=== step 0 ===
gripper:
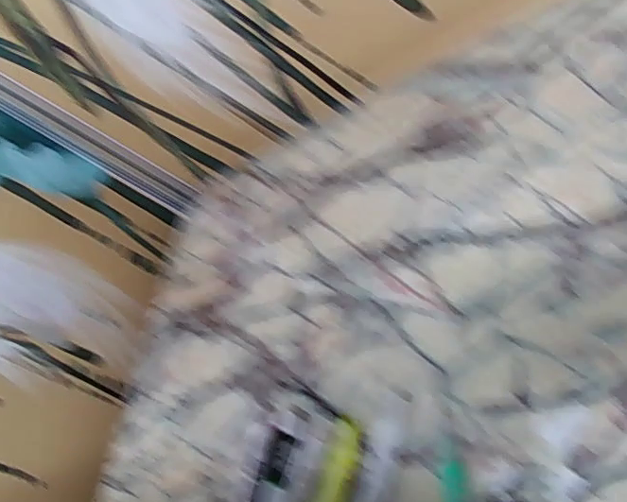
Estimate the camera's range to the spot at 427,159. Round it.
56 cm
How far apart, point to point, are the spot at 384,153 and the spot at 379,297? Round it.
16 cm
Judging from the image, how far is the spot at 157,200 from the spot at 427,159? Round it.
53 cm
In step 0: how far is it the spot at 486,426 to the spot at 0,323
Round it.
64 cm
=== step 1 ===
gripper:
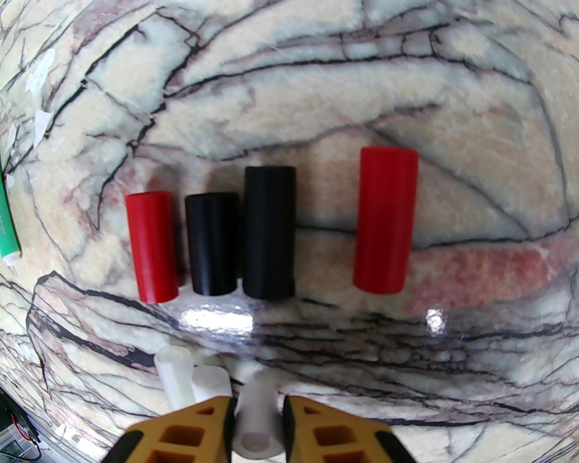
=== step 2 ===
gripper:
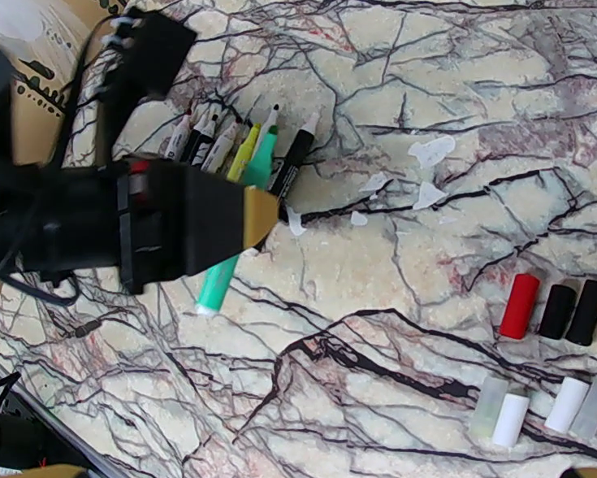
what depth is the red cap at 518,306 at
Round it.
30 cm
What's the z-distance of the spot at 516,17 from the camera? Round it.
38 cm
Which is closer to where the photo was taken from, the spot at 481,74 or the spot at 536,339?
The spot at 536,339
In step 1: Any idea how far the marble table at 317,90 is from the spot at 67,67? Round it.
13 cm
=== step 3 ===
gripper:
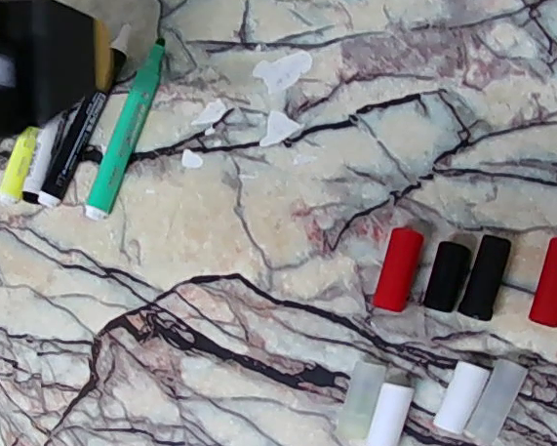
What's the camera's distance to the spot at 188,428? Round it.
33 cm
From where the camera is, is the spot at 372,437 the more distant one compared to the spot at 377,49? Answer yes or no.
No
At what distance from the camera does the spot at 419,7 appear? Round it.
35 cm
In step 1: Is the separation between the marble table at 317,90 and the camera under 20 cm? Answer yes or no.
Yes
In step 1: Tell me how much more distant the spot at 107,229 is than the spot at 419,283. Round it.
3 cm
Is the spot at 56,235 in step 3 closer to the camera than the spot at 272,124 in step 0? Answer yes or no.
Yes
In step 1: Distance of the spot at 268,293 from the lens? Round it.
9 cm
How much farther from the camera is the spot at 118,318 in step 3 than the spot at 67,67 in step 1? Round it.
26 cm
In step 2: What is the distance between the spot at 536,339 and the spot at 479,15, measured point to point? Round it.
26 cm
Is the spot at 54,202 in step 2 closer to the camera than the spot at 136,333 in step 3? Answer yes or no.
Yes
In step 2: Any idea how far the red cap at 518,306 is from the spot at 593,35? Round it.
21 cm
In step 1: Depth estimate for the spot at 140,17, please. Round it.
10 cm
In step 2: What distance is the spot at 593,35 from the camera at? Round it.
34 cm
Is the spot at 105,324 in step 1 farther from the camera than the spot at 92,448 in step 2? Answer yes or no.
No
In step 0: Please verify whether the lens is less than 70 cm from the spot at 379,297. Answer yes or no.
Yes
